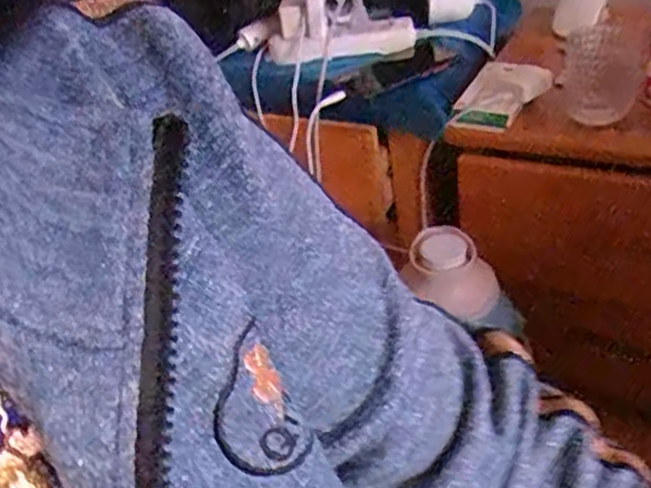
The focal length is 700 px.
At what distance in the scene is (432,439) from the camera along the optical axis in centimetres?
27.2

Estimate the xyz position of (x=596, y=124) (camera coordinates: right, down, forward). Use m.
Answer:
(0.306, -0.135, 0.790)

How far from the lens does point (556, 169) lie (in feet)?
2.548

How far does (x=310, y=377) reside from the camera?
0.246m

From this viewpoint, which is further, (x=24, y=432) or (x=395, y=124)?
(x=395, y=124)

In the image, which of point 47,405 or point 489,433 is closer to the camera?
point 47,405

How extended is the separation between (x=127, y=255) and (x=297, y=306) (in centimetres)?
8.1

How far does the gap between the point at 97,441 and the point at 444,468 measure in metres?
0.150

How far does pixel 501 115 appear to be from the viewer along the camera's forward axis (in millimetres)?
825

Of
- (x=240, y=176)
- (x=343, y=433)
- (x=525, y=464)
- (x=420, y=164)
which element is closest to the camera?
(x=240, y=176)

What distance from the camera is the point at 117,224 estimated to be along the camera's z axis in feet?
0.567

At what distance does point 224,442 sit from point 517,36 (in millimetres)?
987

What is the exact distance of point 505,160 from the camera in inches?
31.57

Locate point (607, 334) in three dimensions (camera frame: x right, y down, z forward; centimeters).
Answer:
(33.2, 10.6, 82.2)

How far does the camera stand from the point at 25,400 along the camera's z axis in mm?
162

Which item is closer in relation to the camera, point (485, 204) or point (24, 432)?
point (24, 432)

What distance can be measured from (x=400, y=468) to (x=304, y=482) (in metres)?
0.061

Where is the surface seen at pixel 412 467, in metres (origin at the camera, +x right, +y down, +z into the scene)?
(0.034, 0.087, 0.273)

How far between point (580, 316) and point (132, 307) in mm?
755

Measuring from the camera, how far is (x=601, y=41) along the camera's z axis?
0.791 metres

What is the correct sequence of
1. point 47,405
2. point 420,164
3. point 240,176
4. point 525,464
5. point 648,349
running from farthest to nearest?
point 420,164 → point 648,349 → point 525,464 → point 240,176 → point 47,405

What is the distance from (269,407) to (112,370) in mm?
61

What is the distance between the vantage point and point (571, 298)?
0.828 metres
